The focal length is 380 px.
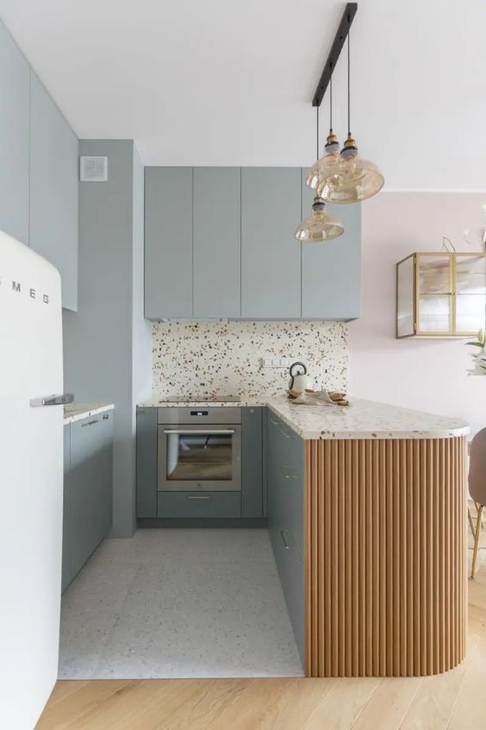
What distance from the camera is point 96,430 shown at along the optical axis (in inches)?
86.2

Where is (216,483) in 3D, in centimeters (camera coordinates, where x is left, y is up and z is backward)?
(18, -83, -266)

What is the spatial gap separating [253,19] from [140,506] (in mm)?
2743

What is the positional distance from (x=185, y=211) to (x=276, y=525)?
2.24 metres

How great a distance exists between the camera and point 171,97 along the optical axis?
2119 millimetres

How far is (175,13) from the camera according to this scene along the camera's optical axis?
5.29 ft

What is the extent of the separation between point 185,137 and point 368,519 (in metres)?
2.45

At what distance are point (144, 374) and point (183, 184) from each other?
1.45m

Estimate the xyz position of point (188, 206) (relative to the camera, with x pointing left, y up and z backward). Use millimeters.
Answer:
(407, 1175, -2832)

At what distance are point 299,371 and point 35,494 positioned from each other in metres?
2.23

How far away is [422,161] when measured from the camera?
2.81 meters

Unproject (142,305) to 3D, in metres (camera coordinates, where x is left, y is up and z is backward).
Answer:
(0.74, 0.44, -2.80)

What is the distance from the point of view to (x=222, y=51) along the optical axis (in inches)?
70.9

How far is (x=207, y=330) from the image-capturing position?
10.6 feet

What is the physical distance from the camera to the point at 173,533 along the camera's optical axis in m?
2.60

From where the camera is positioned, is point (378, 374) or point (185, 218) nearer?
point (185, 218)

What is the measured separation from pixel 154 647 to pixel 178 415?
137 centimetres

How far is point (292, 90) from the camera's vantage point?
6.75 feet

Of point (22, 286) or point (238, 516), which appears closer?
point (22, 286)

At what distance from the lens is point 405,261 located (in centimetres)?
321

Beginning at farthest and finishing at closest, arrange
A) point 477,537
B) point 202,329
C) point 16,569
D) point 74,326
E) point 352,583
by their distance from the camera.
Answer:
1. point 202,329
2. point 74,326
3. point 477,537
4. point 352,583
5. point 16,569

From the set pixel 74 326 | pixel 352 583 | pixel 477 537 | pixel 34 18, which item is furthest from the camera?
pixel 74 326

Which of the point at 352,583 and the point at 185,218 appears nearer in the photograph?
the point at 352,583
